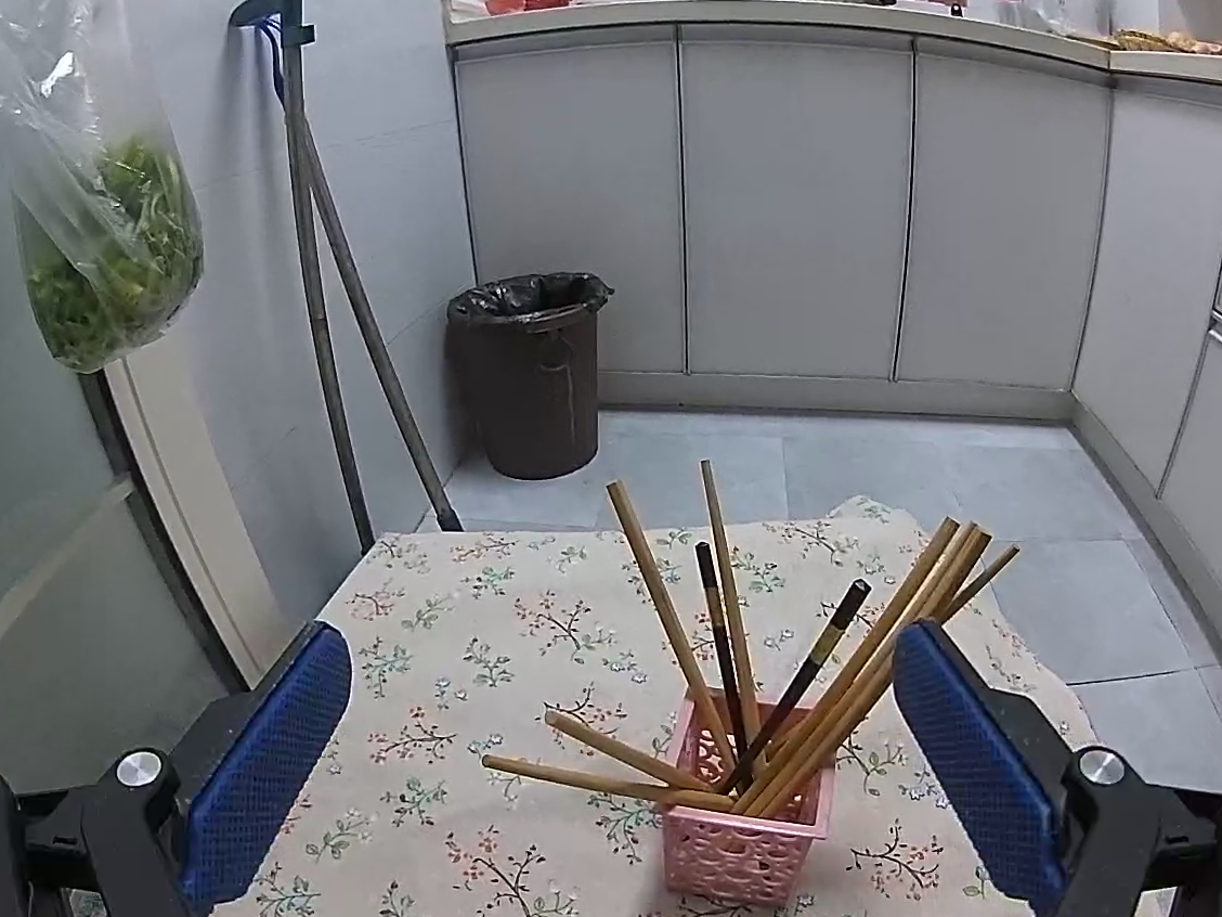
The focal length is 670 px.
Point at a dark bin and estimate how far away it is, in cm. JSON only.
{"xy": [534, 375], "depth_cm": 104.9}
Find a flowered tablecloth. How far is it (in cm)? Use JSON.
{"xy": [453, 906], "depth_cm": 29.4}
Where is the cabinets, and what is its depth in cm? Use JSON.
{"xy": [789, 212], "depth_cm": 109.4}
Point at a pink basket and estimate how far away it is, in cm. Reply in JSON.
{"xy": [751, 830], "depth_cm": 25.5}
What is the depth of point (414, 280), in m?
0.995
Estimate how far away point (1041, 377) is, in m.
1.160
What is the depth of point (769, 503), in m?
1.060
